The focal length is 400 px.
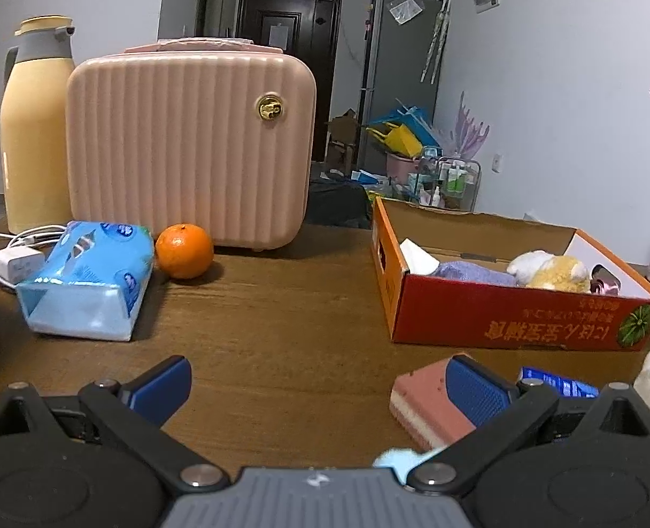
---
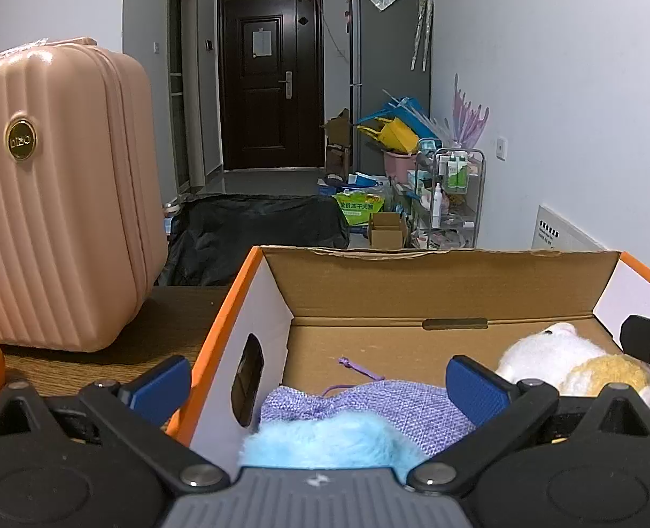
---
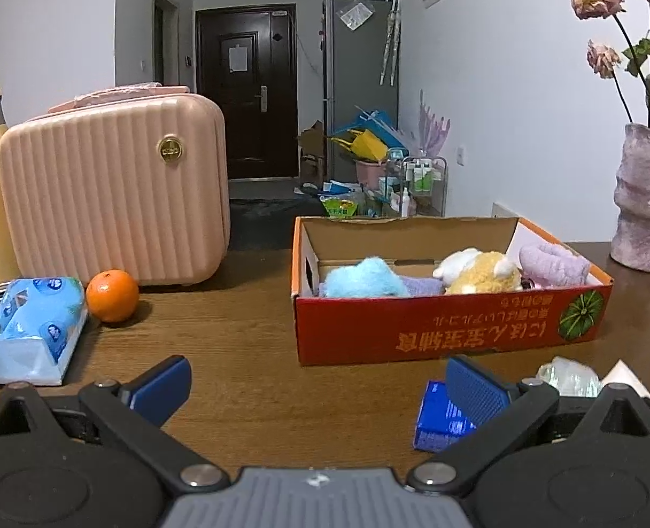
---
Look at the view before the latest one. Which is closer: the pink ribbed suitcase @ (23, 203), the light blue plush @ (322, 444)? light blue plush
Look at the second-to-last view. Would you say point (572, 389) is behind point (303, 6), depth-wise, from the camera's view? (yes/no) no
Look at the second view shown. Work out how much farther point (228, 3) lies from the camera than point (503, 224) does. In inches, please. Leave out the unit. 83.8
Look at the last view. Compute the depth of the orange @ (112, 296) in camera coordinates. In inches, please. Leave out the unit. 15.4
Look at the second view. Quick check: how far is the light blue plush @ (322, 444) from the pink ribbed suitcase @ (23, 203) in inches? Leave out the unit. 9.4
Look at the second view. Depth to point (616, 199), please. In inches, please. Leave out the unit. 32.8
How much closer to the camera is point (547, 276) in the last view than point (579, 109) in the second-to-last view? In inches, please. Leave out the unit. 22.9
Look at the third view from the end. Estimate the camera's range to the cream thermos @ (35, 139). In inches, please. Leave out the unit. 16.0
